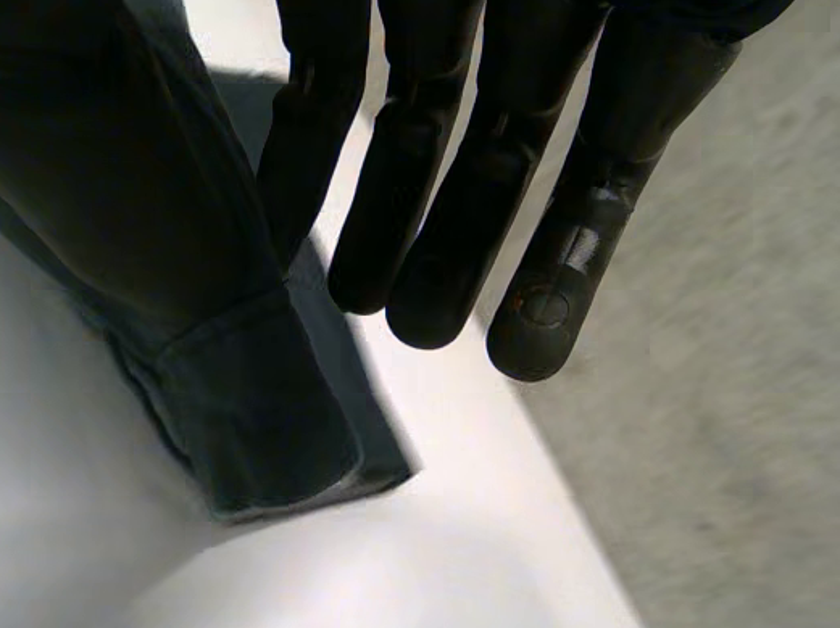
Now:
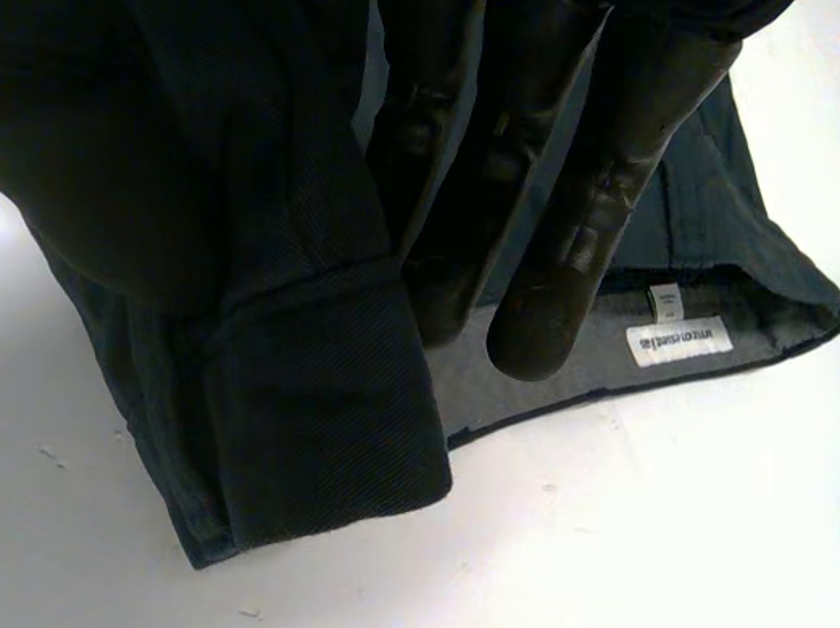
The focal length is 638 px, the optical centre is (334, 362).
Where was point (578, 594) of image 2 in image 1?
out of view
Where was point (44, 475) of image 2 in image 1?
out of view
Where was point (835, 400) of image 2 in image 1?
[395, 611]
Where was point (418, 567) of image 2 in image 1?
out of view
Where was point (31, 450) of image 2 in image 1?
out of view
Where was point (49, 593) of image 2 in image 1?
out of view
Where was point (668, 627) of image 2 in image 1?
out of view
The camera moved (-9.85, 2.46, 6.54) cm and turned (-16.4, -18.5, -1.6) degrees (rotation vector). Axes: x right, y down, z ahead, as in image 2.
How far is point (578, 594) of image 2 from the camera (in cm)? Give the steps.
Match in image 1: out of view, so can't triangulate
Depth by eye ~ 21.5 cm
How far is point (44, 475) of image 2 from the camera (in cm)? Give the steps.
Match in image 1: out of view, so can't triangulate
Depth by eye ~ 14.4 cm
